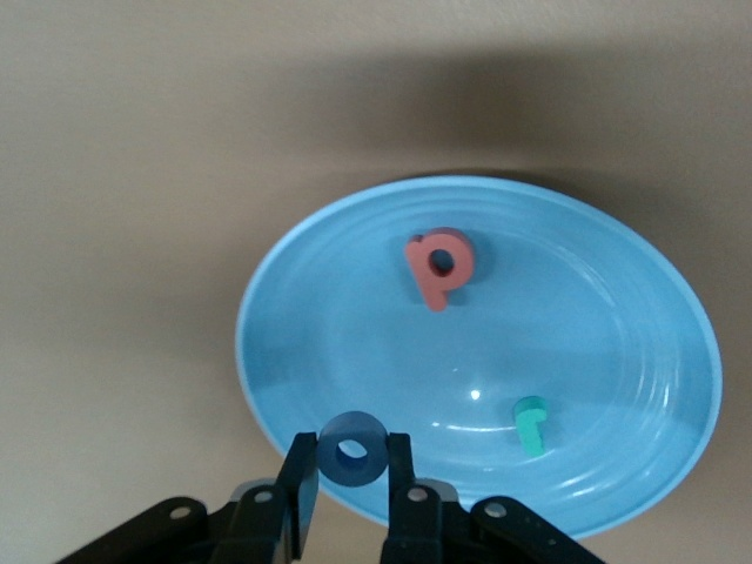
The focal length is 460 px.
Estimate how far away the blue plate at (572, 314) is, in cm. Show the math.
Actual size ≈ 18.3 cm
Edges: (255, 274), (718, 410)
Apparent size = √((718 − 255)² + (410 − 274)²) = 483 px
Distance = focal length × actual size / apparent size = 460 × 18.3 / 483 = 17.4 cm
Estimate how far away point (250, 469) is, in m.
0.28
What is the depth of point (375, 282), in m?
0.20
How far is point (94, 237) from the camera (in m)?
0.22
